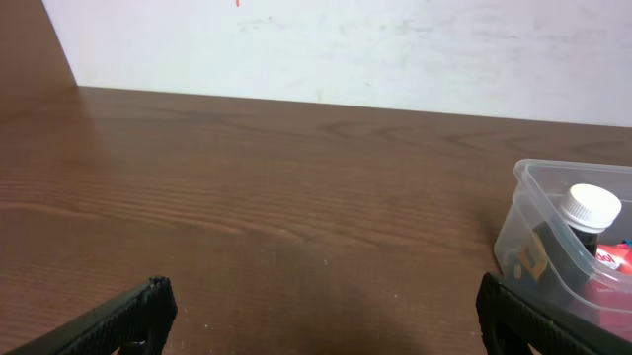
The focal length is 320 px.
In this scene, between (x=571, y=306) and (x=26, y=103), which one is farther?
(x=26, y=103)

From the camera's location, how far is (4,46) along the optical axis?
0.513m

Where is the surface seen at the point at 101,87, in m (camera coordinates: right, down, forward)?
(-0.442, -0.185, 0.645)

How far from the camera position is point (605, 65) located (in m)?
0.512

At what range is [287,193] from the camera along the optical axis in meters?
0.387

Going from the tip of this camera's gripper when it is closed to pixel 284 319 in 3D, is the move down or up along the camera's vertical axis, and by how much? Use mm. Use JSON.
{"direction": "down", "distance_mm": 80}

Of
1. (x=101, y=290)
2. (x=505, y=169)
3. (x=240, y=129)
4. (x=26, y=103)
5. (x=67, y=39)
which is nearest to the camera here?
(x=101, y=290)

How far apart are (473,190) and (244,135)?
336mm

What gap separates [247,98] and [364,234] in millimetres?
399

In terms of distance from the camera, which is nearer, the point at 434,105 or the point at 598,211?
the point at 598,211

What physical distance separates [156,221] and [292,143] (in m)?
0.221

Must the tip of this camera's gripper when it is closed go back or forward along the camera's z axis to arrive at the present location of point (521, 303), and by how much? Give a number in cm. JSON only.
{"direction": "back", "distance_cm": 2.5}

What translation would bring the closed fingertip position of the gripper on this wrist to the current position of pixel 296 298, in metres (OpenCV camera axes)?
(-0.018, 0.069, 0.177)

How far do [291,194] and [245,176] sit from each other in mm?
71

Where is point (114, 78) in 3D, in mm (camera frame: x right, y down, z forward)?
(-406, -198, 629)

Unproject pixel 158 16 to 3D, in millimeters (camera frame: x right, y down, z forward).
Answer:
(-277, -280, 549)

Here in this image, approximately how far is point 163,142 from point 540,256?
476 millimetres

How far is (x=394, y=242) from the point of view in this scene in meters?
0.329

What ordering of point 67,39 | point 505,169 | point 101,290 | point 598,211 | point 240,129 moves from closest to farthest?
point 598,211, point 101,290, point 505,169, point 240,129, point 67,39

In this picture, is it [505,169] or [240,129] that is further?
[240,129]

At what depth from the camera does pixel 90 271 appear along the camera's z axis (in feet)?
0.939

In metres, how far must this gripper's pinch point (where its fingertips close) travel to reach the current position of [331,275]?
0.205

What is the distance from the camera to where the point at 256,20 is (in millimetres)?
533

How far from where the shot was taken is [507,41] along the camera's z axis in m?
0.507

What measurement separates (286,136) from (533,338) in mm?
458

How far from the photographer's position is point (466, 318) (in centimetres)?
8.7

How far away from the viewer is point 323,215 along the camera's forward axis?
358 millimetres
